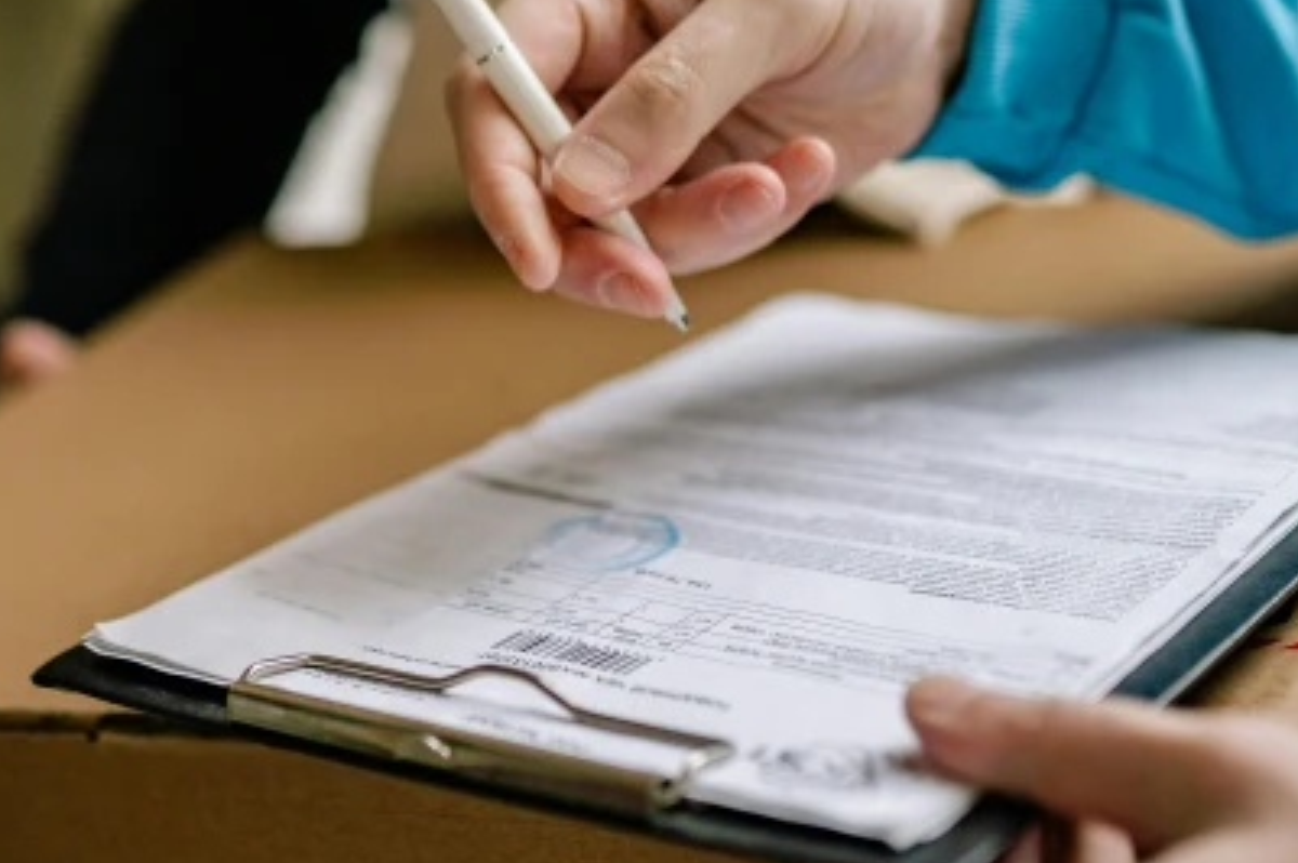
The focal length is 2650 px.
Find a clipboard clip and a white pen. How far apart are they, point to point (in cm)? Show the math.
Clipboard clip: at (465, 747), depth ≈ 54.5 cm
White pen: at (472, 17), depth ≈ 67.1 cm
Gap across the image ≈ 15.9 cm
Depth gap = 67.1 - 54.5 = 12.6 cm
Total distance = √(gap across the image² + depth gap²) = √(15.9² + 12.6²) = 20.3 cm
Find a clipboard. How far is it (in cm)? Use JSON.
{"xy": [738, 825], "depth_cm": 51.5}
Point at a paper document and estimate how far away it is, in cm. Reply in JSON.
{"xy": [822, 540], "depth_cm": 62.5}
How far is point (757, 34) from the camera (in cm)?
67.8
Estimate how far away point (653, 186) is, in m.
0.669
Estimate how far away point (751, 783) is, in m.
0.520
